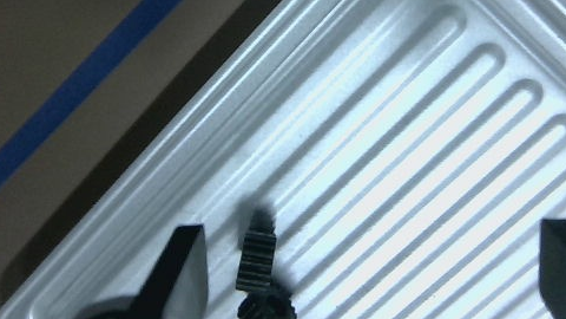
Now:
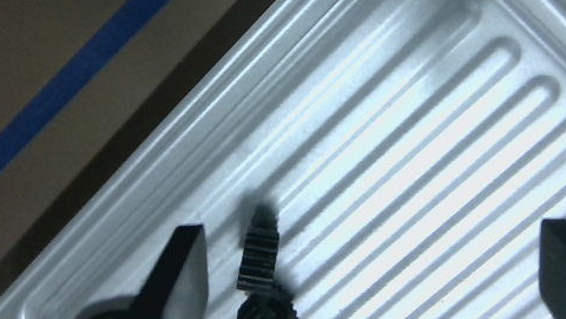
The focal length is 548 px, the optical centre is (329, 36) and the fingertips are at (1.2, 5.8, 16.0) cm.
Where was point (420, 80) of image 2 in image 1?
[410, 85]
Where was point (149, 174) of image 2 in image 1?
[151, 179]
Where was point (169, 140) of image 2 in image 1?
[170, 146]
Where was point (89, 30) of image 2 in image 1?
[93, 42]
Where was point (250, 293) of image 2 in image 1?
[249, 291]
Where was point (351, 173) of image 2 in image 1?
[346, 174]
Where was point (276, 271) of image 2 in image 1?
[274, 270]
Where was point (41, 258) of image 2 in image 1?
[49, 261]
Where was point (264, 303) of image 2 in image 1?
[263, 300]
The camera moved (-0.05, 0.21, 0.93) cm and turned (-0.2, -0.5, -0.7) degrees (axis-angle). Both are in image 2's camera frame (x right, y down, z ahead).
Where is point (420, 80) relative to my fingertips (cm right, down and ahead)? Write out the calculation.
In image 1: (410, 85)
Lens distortion: small
Without the rotation = (410, 85) rotated by (0.2, 0.5, 0.7) degrees = (414, 84)
Parallax in x = 414 - 420 = -6 px, too small to triangulate
Depth: about 18.9 cm
Right of the camera = (x - centre x) * depth / focal length = (420 - 329) * 18.9 / 548 = 3.1 cm
Down from the camera = (y - centre y) * depth / focal length = (80 - 36) * 18.9 / 548 = 1.5 cm
Offset = (right, down, depth) - fingertips = (3.1, 1.5, 18.9) - (1.2, 5.8, 16.0) = (1.9, -4.3, 2.9) cm
If I closed now, would that point be between the fingertips? no
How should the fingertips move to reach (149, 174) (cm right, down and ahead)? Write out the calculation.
In image 1: (151, 179)
Lens distortion: small
Without the rotation = (151, 179) rotated by (0.2, 0.5, 0.7) degrees = (155, 174)
Parallax in x = 155 - 149 = 6 px, too small to triangulate
Depth: about 20.1 cm
Right of the camera = (x - centre x) * depth / focal length = (149 - 329) * 20.1 / 548 = -6.6 cm
Down from the camera = (y - centre y) * depth / focal length = (174 - 36) * 20.1 / 548 = 5.1 cm
Offset = (right, down, depth) - fingertips = (-6.6, 5.1, 20.1) - (1.2, 5.8, 16.0) = (-7.8, -0.7, 4.1) cm
If I closed now, would that point be between the fingertips? no
